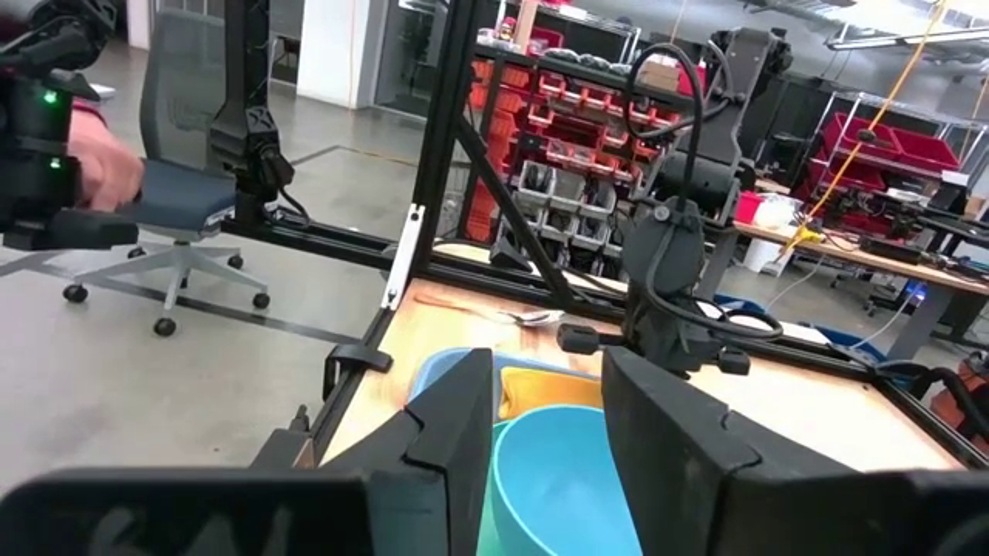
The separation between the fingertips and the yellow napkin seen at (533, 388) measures 407mm.
